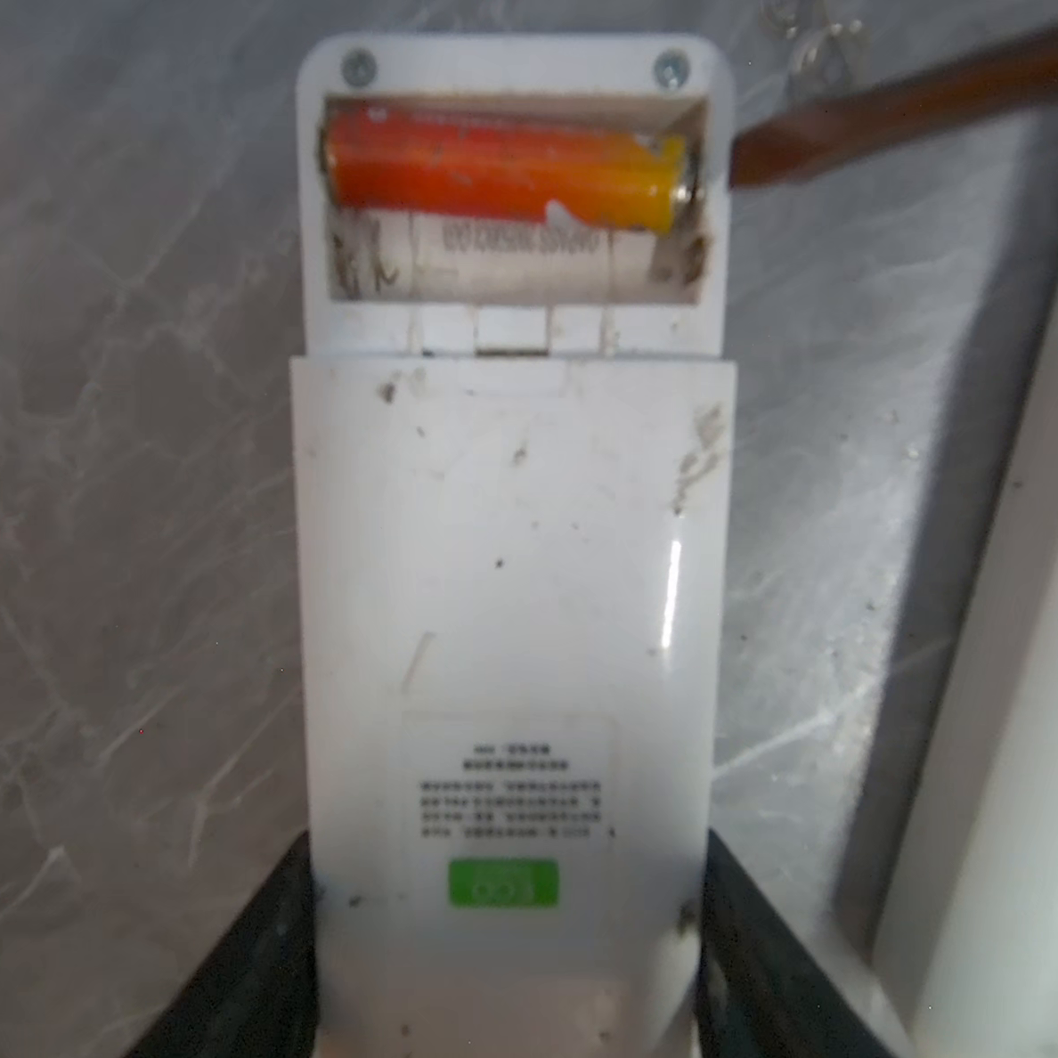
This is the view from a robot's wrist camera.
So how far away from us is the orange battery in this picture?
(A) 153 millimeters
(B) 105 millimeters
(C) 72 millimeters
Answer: (C) 72 millimeters
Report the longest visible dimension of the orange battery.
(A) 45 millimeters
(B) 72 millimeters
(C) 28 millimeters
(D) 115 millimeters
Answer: (A) 45 millimeters
